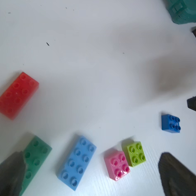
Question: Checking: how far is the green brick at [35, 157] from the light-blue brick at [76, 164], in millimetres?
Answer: approximately 59 mm

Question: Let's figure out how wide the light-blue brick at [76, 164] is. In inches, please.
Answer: approximately 1.3 in

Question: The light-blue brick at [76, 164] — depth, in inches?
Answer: approximately 8.1 in

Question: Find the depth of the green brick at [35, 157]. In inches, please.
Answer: approximately 7.5 in

